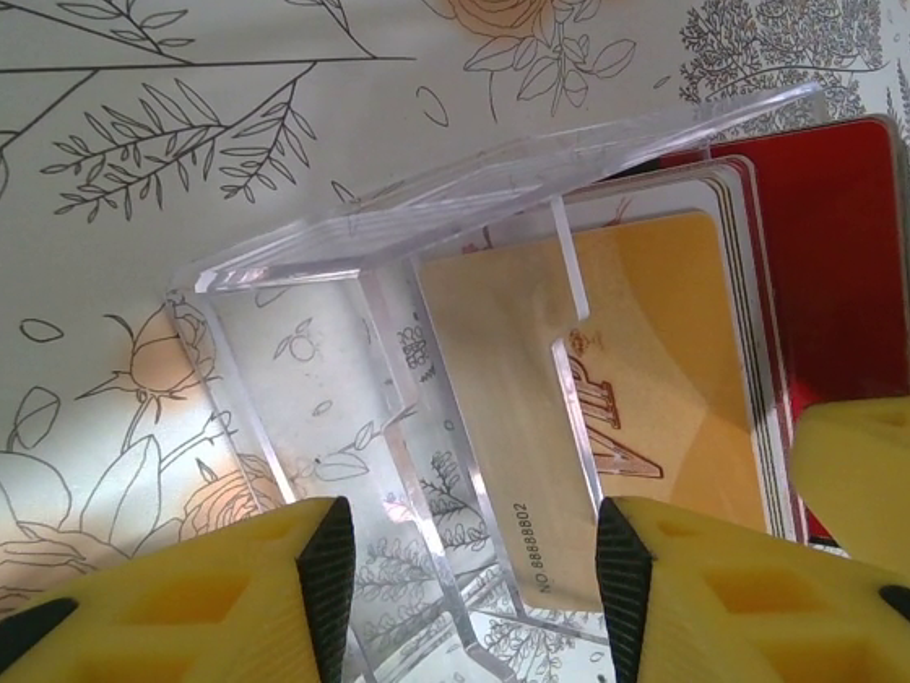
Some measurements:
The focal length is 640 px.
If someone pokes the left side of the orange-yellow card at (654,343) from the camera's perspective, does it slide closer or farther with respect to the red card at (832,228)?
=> closer
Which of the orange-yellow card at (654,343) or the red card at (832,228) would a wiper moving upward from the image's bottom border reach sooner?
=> the orange-yellow card
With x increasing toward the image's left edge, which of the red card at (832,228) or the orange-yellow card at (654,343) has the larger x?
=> the orange-yellow card
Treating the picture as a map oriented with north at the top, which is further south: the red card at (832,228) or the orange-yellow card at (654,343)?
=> the orange-yellow card
